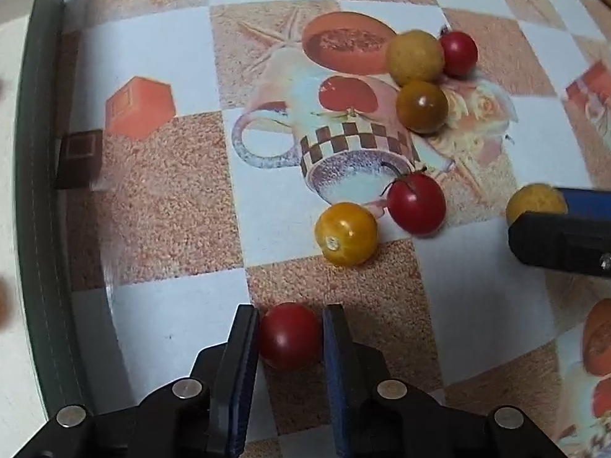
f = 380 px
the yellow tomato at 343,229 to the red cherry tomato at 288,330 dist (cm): 4
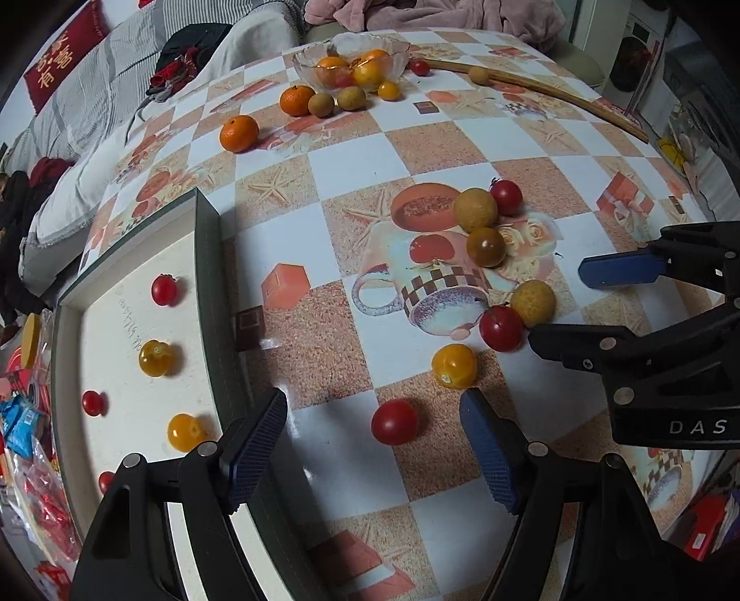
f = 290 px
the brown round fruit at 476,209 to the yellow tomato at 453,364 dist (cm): 9
